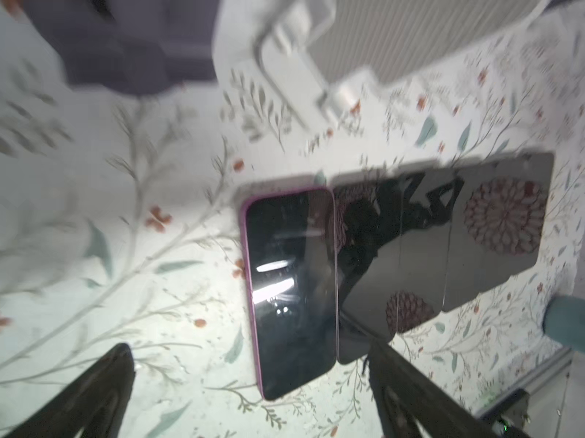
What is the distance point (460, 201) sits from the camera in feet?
0.906

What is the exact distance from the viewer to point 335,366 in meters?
0.228

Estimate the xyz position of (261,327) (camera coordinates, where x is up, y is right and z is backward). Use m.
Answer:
(-0.074, -0.024, -0.177)

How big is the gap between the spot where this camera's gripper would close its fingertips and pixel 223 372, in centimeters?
9.6

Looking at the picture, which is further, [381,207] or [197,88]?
[381,207]

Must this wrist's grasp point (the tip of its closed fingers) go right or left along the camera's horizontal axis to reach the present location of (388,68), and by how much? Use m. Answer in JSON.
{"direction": "right", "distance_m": 0.066}

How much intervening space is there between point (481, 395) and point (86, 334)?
494 mm

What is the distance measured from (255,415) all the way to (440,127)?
287 mm

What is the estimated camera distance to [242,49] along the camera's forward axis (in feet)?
0.470

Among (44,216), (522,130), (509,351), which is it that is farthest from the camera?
(509,351)

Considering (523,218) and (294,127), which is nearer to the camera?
(294,127)

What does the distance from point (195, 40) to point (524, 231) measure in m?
0.428

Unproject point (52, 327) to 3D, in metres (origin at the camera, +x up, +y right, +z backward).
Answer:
(-0.053, -0.124, -0.109)

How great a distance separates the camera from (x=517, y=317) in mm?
418

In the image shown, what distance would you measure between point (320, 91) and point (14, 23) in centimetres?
15.8

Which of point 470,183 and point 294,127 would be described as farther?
point 470,183

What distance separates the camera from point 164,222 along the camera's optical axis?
13.2cm

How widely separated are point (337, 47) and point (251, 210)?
0.331 ft

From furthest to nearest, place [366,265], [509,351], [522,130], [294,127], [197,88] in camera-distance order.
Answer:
[509,351] → [522,130] → [366,265] → [294,127] → [197,88]

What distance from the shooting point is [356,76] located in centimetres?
15.2

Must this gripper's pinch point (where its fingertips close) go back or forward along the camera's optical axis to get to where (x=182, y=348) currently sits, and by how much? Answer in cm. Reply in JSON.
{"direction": "forward", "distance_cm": 5.6}

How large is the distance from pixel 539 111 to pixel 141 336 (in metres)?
0.486

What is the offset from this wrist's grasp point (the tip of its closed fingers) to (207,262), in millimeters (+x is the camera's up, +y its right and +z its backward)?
(24, -39, -57)

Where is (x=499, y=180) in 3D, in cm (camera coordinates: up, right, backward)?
(3.9, 22.1, -30.8)

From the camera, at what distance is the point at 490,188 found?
0.301 meters

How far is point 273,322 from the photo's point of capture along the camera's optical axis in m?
0.181

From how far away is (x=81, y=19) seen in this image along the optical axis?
71 millimetres
